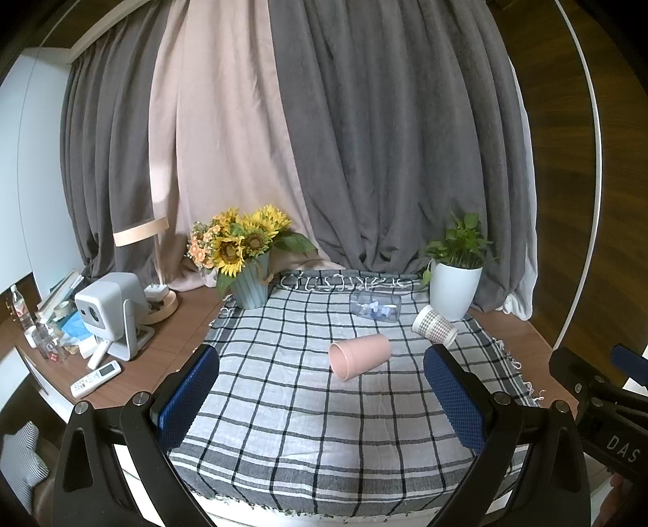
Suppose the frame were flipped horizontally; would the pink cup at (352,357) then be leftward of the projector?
yes
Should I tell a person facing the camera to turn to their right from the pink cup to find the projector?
yes
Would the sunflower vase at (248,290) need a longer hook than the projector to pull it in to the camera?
yes
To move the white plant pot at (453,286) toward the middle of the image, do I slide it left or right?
left
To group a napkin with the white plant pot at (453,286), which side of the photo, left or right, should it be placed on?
right
